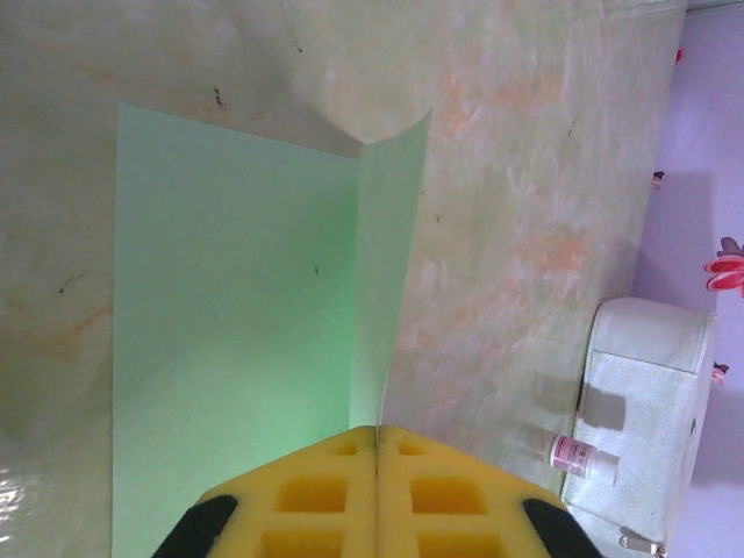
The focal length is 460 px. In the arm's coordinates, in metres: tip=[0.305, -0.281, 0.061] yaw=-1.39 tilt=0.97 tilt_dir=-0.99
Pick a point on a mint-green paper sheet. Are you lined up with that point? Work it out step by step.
Mint-green paper sheet: at (262, 249)
Where the gripper would land if lowered straight down: (238, 368)
Error right in the image ≈ 0.008 m
Error up in the image ≈ 0.032 m
Image right, in the arm's axes = (cos(yaw), sin(yaw)) = (cos(-1.39), sin(-1.39)) = (0.180, -0.984)
Image up, in the arm's axes = (-sin(yaw), cos(yaw)) = (0.984, 0.180)
Move = error right * image right + error up * image up = 0.008 * (0.180, -0.984) + 0.032 * (0.984, 0.180) = (0.033, -0.002) m
Goal = tip + move = (0.305, -0.281) + (0.033, -0.002) = (0.338, -0.283) m
Distance to move = sqrt(0.033^2 + (-0.002)^2) = 0.033 m
Lined up (within 0.02 m)? 0.033 >= 0.02, so no
